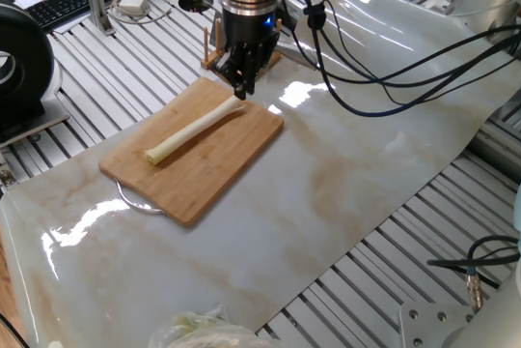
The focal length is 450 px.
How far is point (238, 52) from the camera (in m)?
0.653
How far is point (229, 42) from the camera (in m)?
0.643
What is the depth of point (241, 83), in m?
0.715
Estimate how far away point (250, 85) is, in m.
0.737
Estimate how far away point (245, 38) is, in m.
0.625
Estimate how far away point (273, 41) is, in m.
0.703
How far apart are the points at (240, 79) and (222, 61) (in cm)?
6.2
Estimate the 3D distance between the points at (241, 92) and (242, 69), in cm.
5.3
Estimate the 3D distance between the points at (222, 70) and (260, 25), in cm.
8.4
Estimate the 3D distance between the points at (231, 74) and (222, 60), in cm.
2.7
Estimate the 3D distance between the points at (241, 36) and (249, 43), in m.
0.037
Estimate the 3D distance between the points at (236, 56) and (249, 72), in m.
0.071
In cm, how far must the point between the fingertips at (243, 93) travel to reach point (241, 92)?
2.2
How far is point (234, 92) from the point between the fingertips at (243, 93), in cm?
2.2
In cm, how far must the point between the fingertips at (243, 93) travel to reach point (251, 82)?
2.8
